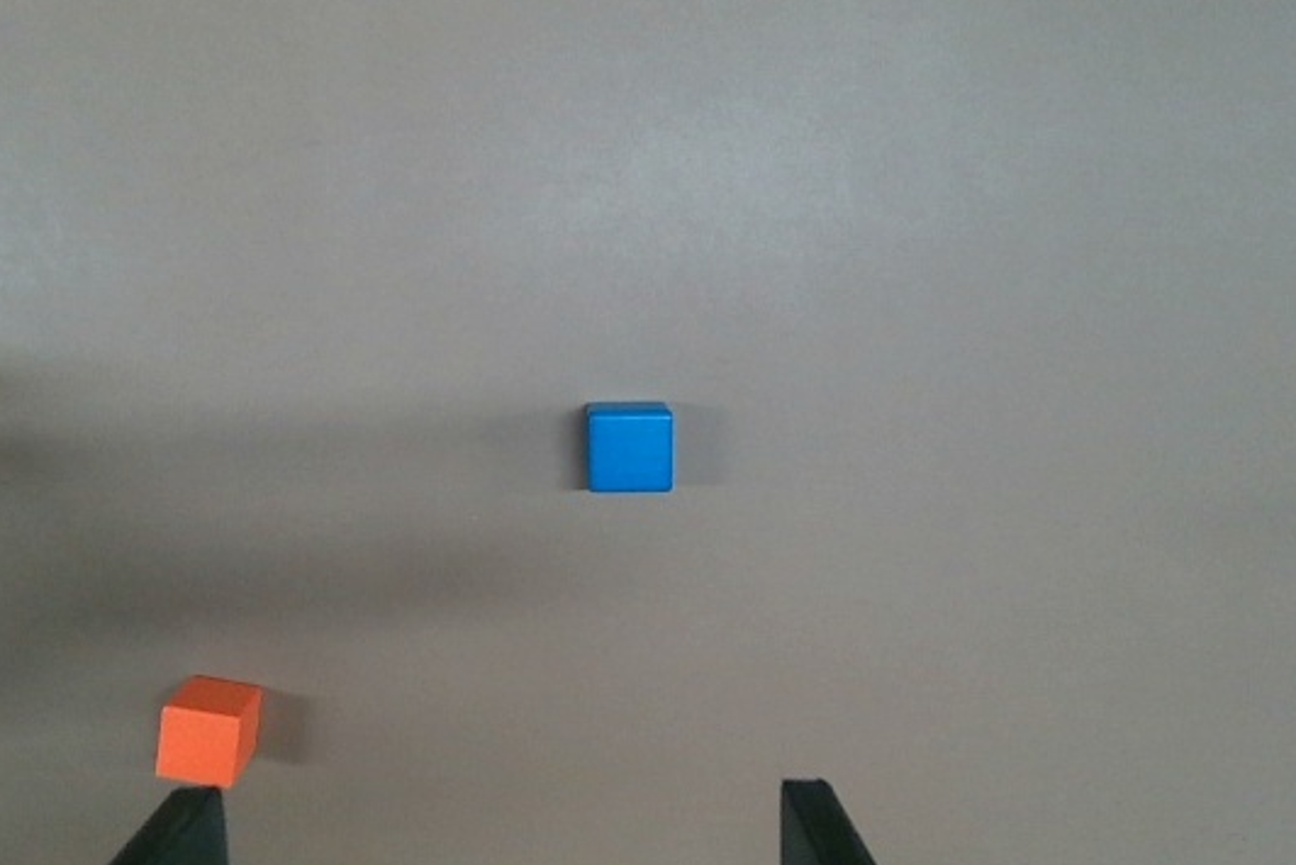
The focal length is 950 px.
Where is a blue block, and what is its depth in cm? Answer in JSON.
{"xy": [627, 432], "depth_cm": 56.0}
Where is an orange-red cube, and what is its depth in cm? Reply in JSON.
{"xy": [210, 717], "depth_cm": 59.2}
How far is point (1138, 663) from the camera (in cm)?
63.5
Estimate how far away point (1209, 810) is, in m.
0.654
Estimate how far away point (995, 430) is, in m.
0.606
